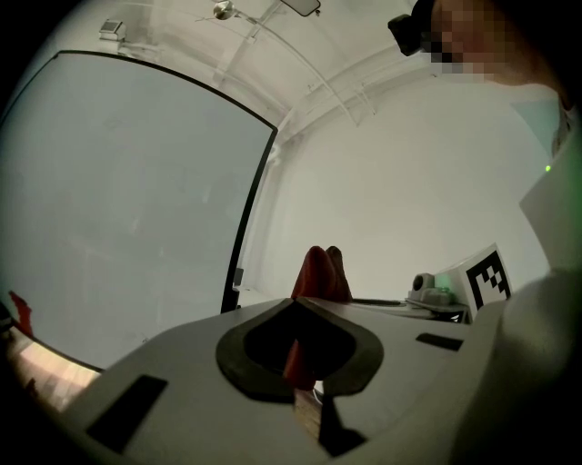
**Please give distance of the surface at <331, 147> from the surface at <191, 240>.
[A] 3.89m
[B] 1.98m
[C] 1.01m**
[B] 1.98m

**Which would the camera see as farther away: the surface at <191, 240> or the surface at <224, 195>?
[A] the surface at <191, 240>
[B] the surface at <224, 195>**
[B] the surface at <224, 195>

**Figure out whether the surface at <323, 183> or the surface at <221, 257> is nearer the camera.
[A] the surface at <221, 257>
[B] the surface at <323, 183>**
[A] the surface at <221, 257>

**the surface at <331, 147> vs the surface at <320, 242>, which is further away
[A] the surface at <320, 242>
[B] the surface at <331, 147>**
[B] the surface at <331, 147>

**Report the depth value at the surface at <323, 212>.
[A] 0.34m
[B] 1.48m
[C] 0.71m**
[B] 1.48m

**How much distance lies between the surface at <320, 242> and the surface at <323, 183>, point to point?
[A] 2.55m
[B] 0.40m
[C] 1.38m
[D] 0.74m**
[D] 0.74m

